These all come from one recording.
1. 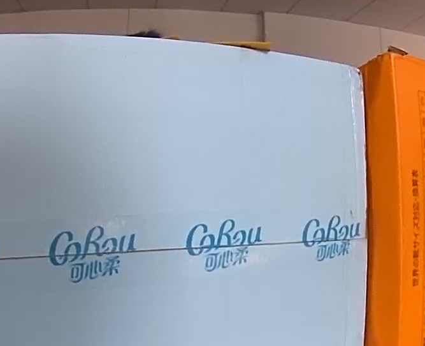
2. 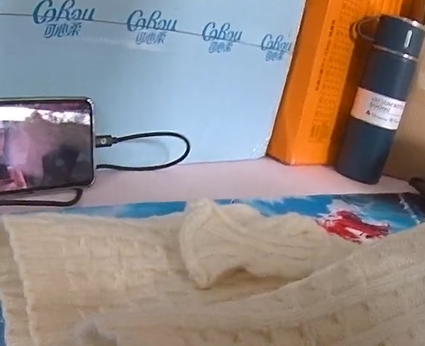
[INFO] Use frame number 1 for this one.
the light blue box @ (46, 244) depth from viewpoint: 10 inches
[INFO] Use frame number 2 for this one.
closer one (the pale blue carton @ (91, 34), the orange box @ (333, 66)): the pale blue carton
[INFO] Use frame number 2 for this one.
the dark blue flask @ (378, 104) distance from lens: 22 inches
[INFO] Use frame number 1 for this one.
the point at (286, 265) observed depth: 12 inches
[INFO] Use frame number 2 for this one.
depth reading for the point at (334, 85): 22 inches
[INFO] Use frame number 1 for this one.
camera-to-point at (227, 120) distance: 12 inches
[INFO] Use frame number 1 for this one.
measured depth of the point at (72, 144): 11 inches
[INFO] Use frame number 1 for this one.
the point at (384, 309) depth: 13 inches
